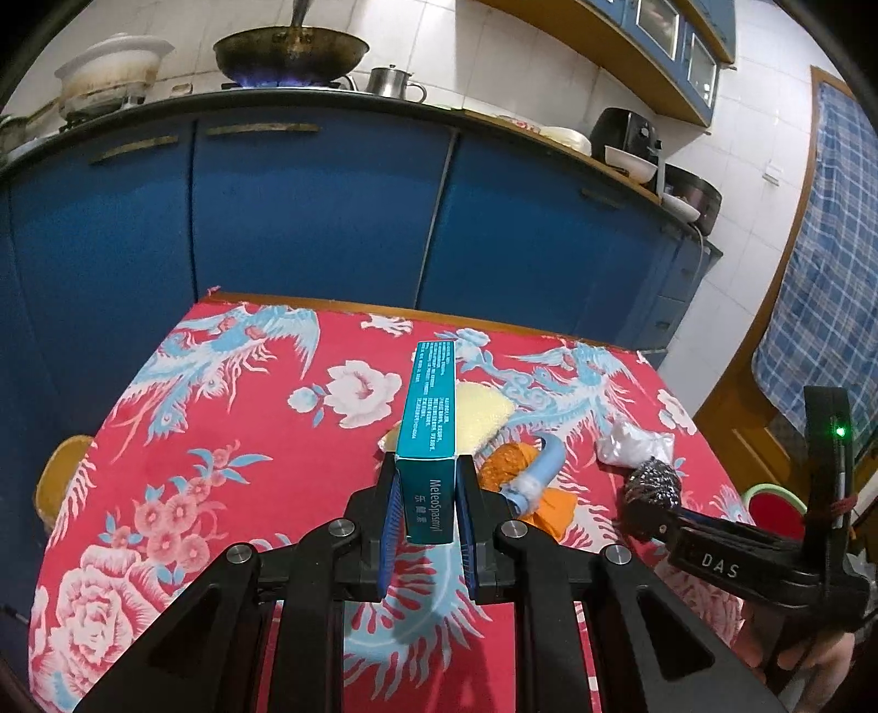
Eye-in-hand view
> Report the longest visible dimension of the box. Answer in centimeters. Return JSON.
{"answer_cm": 8.4}
> What does the box measure across, in centimeters? Return JSON.
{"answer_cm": 1.7}
> Estimate the distance from the camera to the box. Answer in centimeters. Return JSON.
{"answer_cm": 9.7}
